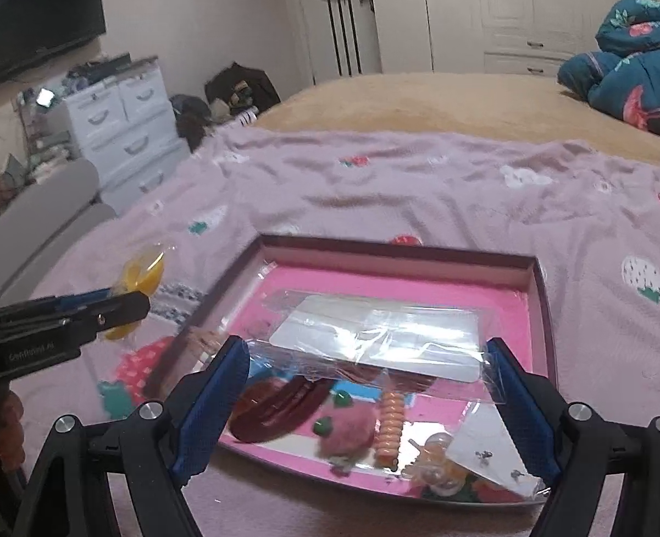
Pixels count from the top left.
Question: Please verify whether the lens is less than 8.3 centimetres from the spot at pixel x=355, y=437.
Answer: No

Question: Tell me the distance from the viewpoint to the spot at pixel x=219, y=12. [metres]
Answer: 1.867 metres

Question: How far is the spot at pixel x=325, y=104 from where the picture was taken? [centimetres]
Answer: 105.0 centimetres

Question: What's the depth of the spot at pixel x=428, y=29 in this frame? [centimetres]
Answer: 195.1 centimetres

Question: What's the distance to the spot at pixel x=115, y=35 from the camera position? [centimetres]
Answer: 121.7 centimetres

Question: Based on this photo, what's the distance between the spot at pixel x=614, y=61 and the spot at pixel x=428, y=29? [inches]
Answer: 66.4 inches

